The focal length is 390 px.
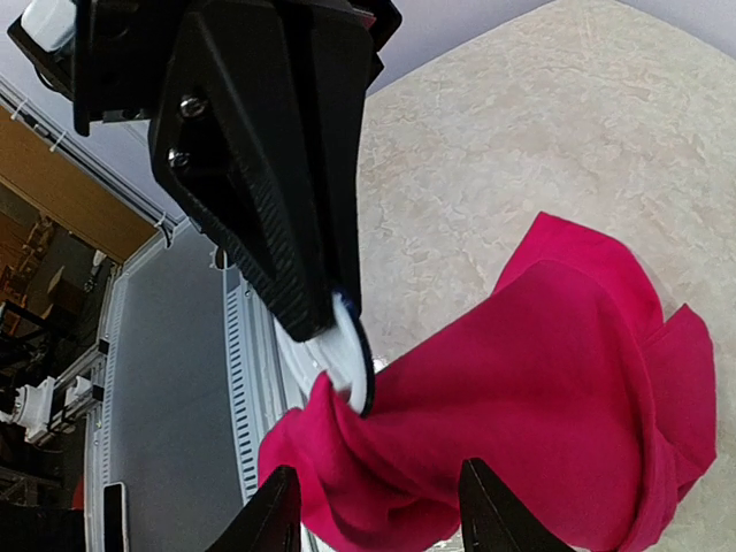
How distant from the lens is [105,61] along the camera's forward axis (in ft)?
0.227

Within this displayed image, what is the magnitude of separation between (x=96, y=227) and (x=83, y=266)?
2.404 meters

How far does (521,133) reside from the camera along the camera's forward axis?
45.2 centimetres

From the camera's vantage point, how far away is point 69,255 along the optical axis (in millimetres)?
3479

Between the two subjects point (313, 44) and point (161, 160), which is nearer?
point (313, 44)

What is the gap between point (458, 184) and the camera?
0.460 m

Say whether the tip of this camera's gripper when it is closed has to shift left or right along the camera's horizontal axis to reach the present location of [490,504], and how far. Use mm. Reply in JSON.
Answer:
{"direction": "right", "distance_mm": 23}

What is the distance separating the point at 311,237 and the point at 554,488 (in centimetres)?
11.9

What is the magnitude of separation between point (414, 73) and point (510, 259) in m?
0.444

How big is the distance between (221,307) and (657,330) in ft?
1.804

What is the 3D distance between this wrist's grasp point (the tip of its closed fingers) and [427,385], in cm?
3.0

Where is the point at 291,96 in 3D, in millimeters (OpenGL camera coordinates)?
(-17, 38, -76)

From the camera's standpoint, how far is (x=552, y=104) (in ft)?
1.481

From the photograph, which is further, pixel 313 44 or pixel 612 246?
pixel 612 246

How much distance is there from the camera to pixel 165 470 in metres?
0.457

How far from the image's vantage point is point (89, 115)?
86 millimetres

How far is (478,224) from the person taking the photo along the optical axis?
41.8 cm

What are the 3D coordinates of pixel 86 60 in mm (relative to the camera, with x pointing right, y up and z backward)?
(-68, 52, -67)

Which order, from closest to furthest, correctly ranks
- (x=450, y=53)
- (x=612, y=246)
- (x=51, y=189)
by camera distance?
(x=612, y=246) < (x=450, y=53) < (x=51, y=189)

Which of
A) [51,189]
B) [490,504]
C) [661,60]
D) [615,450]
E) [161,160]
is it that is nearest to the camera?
[490,504]

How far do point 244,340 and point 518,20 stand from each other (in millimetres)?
729

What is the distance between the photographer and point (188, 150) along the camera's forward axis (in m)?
0.096

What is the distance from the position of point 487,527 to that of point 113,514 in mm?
674

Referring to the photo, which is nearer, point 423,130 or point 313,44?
point 313,44

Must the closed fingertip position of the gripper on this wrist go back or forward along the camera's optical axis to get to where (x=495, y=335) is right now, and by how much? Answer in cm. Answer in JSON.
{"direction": "forward", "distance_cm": 3.2}

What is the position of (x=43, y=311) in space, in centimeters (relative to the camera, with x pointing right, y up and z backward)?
(-334.8, -34.6, -302.0)

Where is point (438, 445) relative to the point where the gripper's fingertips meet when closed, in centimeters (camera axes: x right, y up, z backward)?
(1.6, 0.9, -0.1)
